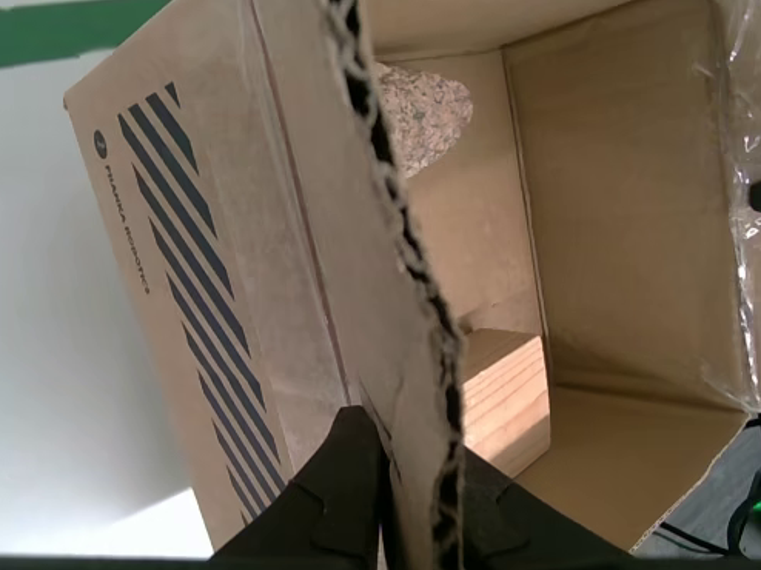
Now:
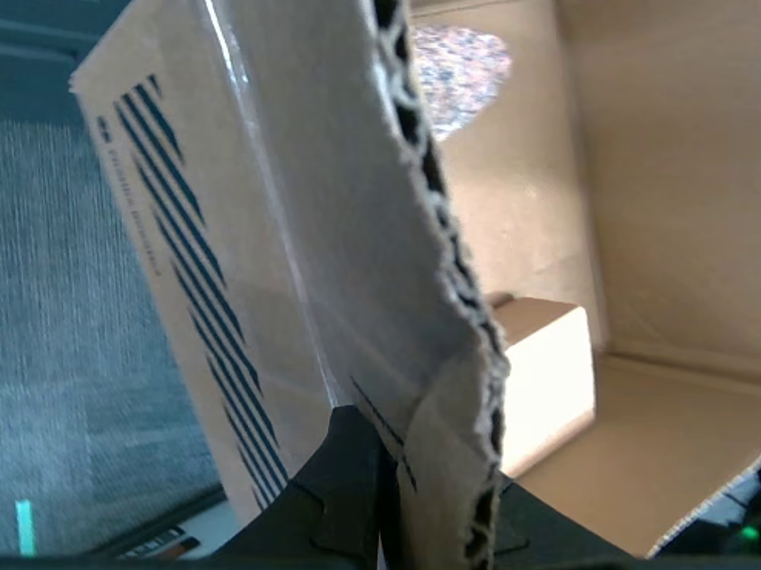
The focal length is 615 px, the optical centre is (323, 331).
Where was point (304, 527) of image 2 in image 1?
on the gripper
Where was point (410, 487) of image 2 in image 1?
on the gripper
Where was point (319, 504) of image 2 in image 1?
on the gripper
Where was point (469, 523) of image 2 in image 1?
on the gripper
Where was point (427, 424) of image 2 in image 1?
on the gripper
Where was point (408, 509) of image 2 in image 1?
on the gripper
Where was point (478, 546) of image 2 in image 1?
on the gripper
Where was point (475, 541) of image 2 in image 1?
on the gripper
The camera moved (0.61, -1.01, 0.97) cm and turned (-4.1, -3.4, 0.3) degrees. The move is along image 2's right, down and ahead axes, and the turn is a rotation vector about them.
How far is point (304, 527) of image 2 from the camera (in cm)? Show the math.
Same point in image 1: it moves with the camera, so can't triangulate
Depth by eye ≈ 6.3 cm
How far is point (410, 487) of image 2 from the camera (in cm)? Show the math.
Same point in image 1: it moves with the camera, so can't triangulate
Depth by eye ≈ 8.1 cm
